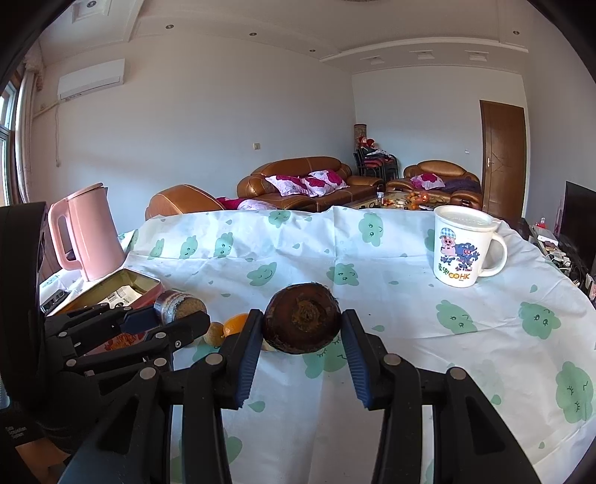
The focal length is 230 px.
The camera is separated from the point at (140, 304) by 9 inches.
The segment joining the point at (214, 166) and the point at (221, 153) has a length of 8 inches.
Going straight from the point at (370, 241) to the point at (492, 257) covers 8 inches.
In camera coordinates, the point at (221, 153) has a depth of 97 inches.
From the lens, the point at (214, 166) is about 97 inches away.
